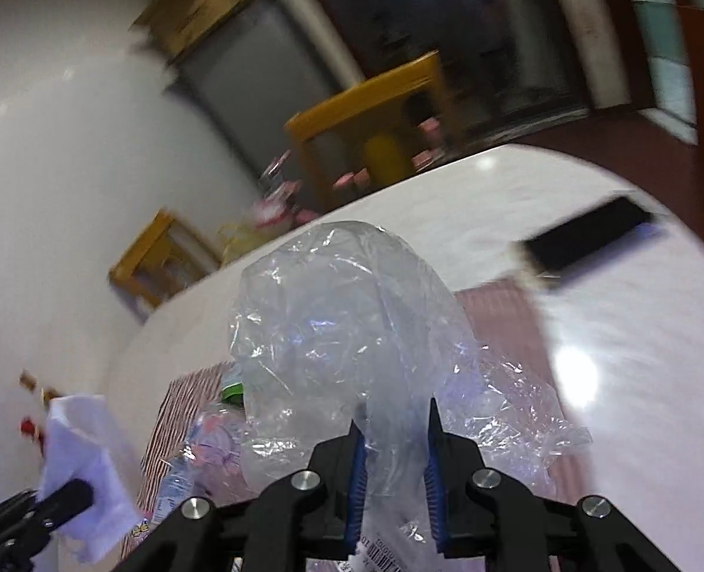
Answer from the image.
proximity winner the point at column 330, row 67 vs the point at column 154, row 205 - the point at column 154, row 205
proximity winner the point at column 460, row 66 vs the point at column 392, row 343 - the point at column 392, row 343
proximity winner the point at column 668, row 431 vs the point at column 324, row 446 - the point at column 324, row 446
the point at column 583, row 318 range from camera - 270 mm
distance between the point at column 583, row 318 and the point at column 330, row 67 - 1967 mm
3D distance between the point at column 668, row 431 and the point at column 154, row 205 - 1588 mm
3D dist the point at column 324, row 446 to the point at column 392, row 343 - 36 mm
